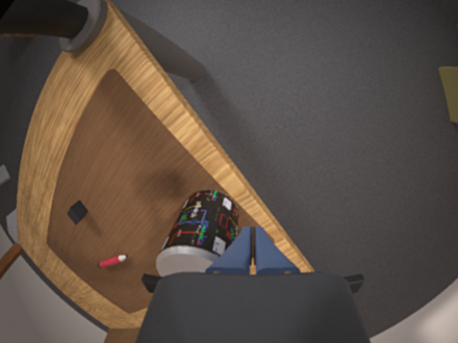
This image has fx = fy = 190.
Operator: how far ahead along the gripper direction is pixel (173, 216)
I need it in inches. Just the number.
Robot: 3.7
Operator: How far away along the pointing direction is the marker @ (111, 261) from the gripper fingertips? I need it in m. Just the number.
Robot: 0.076
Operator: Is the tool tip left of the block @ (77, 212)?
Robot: No.
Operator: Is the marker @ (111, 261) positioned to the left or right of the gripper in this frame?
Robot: left
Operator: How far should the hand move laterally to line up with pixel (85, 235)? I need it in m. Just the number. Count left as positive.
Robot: +0.343
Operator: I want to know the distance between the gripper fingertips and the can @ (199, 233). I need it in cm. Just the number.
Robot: 4.7
